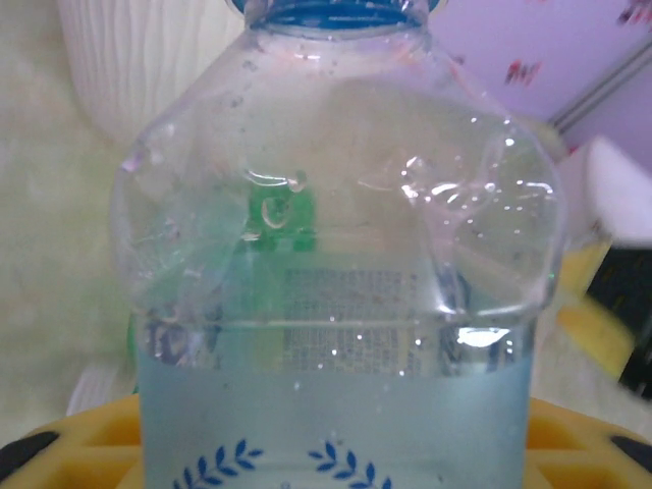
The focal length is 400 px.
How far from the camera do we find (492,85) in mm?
706

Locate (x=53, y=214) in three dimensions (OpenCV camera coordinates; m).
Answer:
(-0.202, -0.022, 0.294)

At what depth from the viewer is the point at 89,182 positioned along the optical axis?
0.32m

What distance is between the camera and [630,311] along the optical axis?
0.697 ft

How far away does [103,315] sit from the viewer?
27.5 centimetres

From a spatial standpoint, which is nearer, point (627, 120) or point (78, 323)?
point (78, 323)

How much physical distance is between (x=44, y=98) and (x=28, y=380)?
238mm

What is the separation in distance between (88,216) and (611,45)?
0.83 m

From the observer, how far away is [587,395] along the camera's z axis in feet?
1.44

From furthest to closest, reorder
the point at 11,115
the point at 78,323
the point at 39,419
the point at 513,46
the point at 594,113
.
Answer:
the point at 594,113 → the point at 513,46 → the point at 11,115 → the point at 78,323 → the point at 39,419

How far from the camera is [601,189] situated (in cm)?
49.9

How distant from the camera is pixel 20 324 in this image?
0.25 metres

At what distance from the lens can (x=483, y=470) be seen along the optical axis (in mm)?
40

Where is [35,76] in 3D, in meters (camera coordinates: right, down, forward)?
(-0.253, -0.146, 0.345)

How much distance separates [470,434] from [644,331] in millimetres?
225

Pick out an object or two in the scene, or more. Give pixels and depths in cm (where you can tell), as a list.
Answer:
- bottle (336, 306)
- ribbed bin wall (132, 60): 26.0 cm

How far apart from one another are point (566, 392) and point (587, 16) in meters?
0.57

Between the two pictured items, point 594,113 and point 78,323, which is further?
point 594,113
